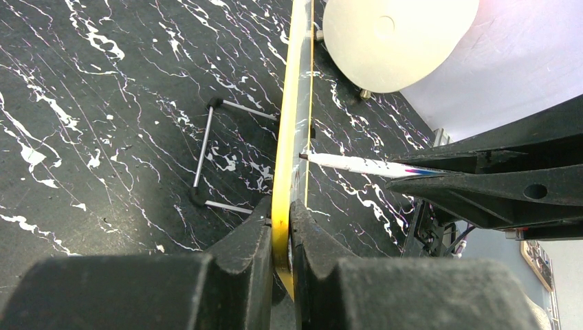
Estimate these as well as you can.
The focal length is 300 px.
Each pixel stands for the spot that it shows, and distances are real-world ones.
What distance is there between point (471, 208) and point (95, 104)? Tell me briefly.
Estimated: 366mm.
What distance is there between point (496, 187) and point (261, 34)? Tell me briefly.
Estimated: 467mm.
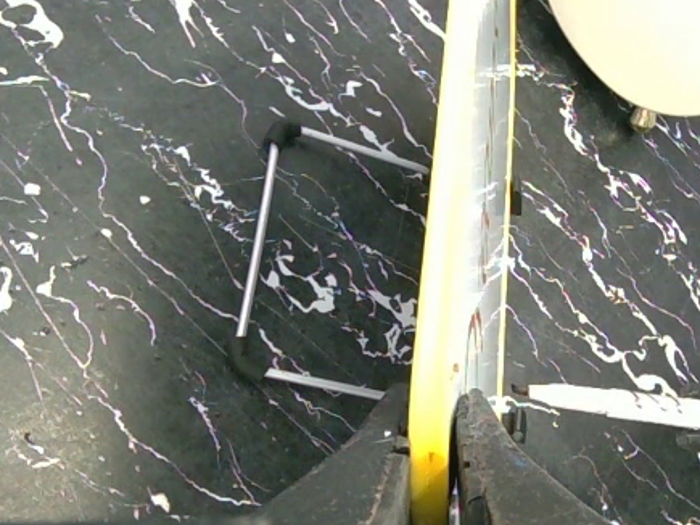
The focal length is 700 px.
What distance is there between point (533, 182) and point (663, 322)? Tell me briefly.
Estimated: 151mm.
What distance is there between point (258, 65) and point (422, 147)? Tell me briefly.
Estimated: 115mm.
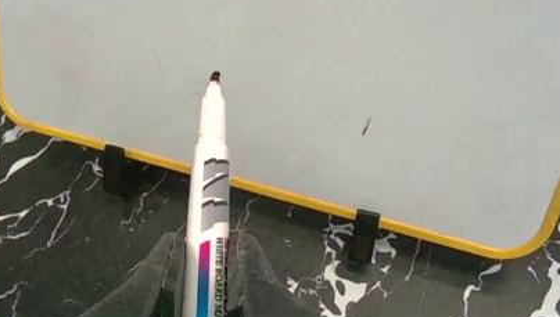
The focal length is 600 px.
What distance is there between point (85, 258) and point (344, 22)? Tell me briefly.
Estimated: 214mm.
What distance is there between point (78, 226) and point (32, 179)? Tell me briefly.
Estimated: 54mm.
